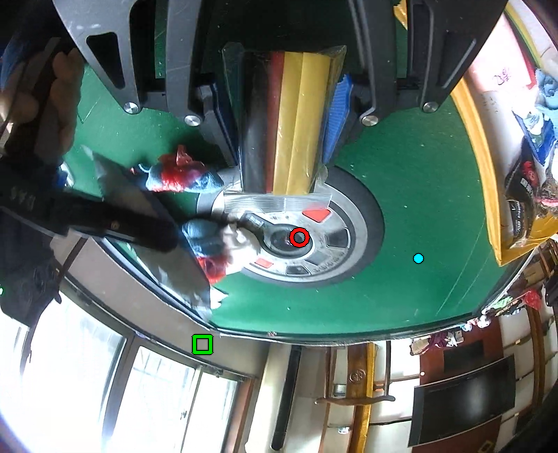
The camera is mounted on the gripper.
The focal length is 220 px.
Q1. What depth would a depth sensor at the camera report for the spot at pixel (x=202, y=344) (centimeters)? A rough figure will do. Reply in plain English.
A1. It's about 134 cm away.

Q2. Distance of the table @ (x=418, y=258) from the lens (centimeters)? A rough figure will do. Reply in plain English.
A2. That's 25 cm.

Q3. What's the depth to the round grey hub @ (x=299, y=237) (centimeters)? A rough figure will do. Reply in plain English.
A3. Around 25 cm.

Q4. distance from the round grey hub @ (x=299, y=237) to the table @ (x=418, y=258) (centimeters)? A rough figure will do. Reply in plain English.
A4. Roughly 17 cm.

